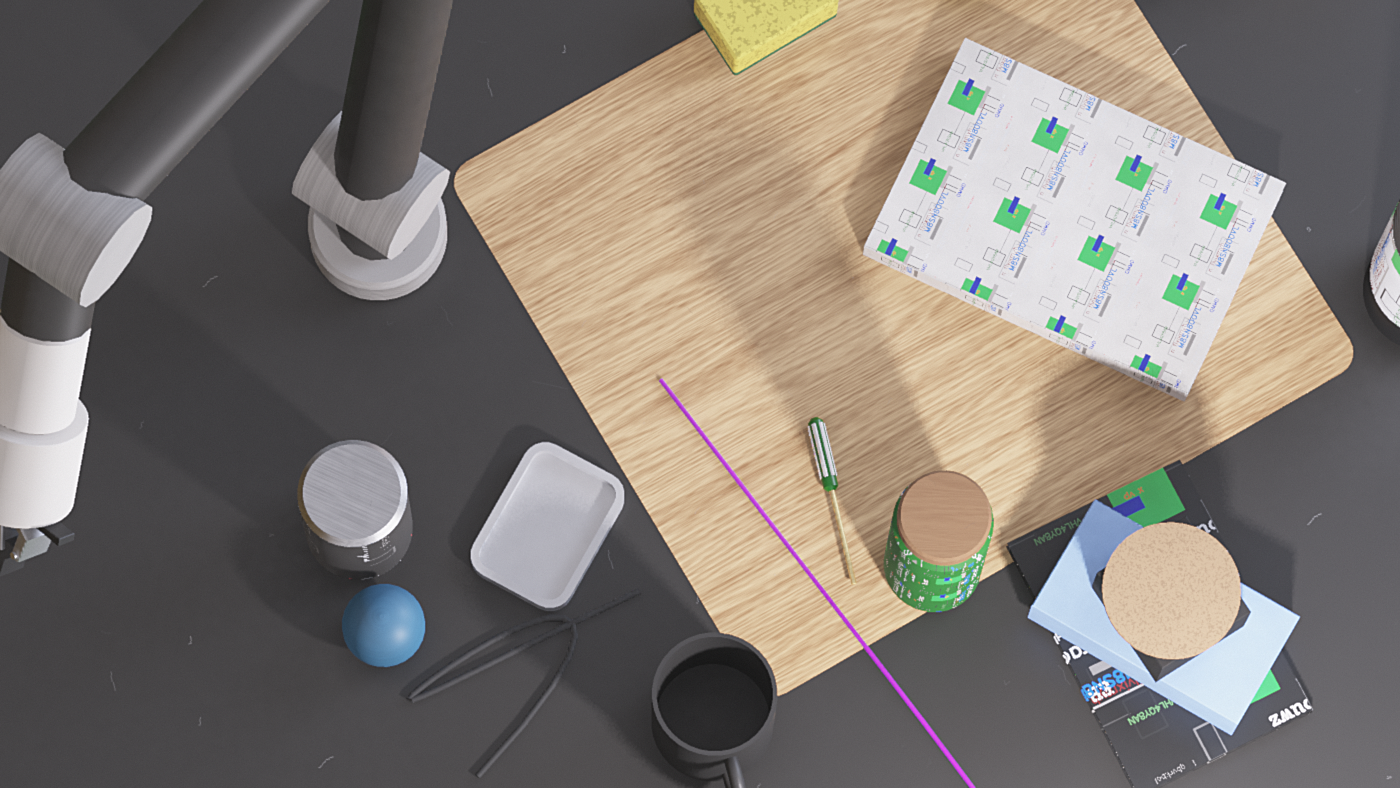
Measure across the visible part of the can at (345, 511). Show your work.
True size ~ 7.2 cm
Edge pixels: (302, 520), (408, 499)
Size in pixels = sqrt((408 - 302)**2 + (520 - 499)**2) = 108 px
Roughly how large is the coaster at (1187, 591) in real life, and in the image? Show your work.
True size ~ 9.3 cm
Edge pixels: (1102, 591), (1240, 591)
Size in pixels = 1240 - 1102 = 138 px
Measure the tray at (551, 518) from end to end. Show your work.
True size ~ 10.6 cm
Edge pixels: (510, 592), (584, 461)
Size in pixels = sqrt((584 - 510)**2 + (592 - 461)**2) = 150 px
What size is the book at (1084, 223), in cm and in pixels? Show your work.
True size ~ 24.7 cm
Edge pixels: (913, 145), (1234, 292)
Size in pixels = sqrt((1234 - 913)**2 + (292 - 145)**2) = 353 px
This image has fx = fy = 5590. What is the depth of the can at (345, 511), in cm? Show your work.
Depth = focal length * true size / size in pixels = 5590 * 7.2 / 108 = 372.7 cm
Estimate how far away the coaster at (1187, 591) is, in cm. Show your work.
Depth = focal length * true size / size in pixels = 5590 * 9.3 / 138 = 376.7 cm
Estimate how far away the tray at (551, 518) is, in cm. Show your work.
Depth = focal length * true size / size in pixels = 5590 * 10.6 / 150 = 395.0 cm
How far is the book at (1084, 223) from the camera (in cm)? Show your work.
Depth = focal length * true size / size in pixels = 5590 * 24.7 / 353 = 391.1 cm
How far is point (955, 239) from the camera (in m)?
3.902
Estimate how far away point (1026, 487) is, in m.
3.881
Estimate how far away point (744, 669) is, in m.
3.828
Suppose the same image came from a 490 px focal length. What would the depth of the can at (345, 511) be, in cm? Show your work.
Depth = focal length * true size / size in pixels = 490 * 7.2 / 108 = 32.7 cm
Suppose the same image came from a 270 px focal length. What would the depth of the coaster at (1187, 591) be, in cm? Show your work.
Depth = focal length * true size / size in pixels = 270 * 9.3 / 138 = 18.2 cm
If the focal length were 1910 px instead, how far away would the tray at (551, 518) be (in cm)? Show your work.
Depth = focal length * true size / size in pixels = 1910 * 10.6 / 150 = 135.0 cm
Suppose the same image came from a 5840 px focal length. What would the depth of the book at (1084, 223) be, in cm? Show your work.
Depth = focal length * true size / size in pixels = 5840 * 24.7 / 353 = 408.6 cm
